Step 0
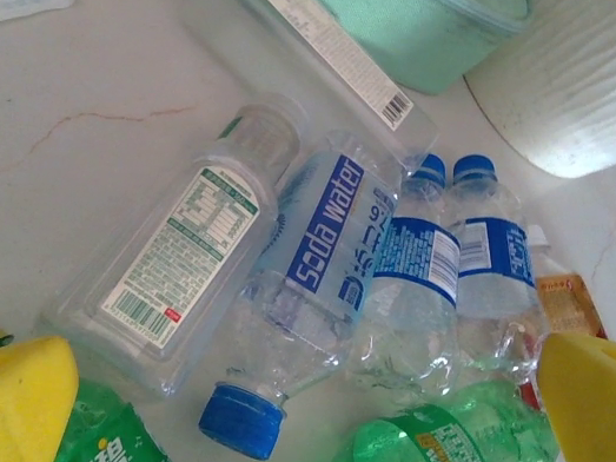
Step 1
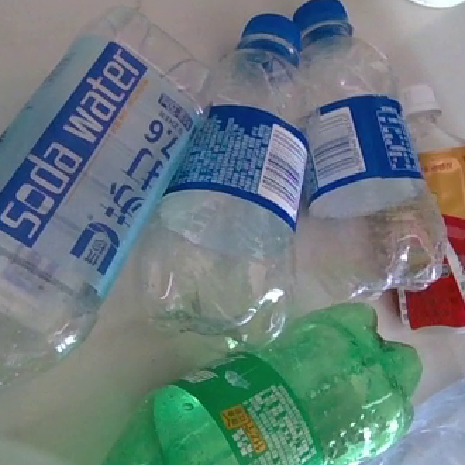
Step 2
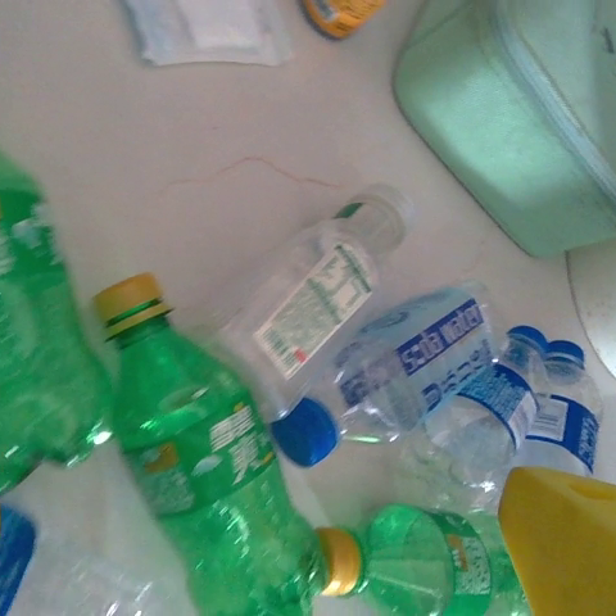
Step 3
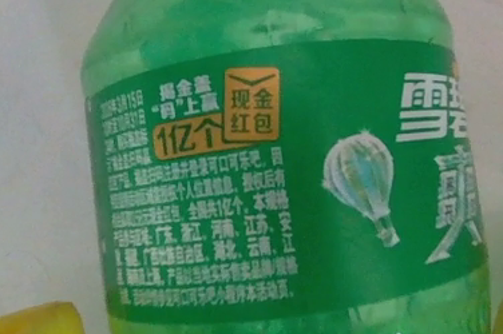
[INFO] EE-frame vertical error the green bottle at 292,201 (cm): 4 up
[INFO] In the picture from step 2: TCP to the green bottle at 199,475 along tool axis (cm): 8
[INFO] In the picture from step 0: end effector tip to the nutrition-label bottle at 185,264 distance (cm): 9
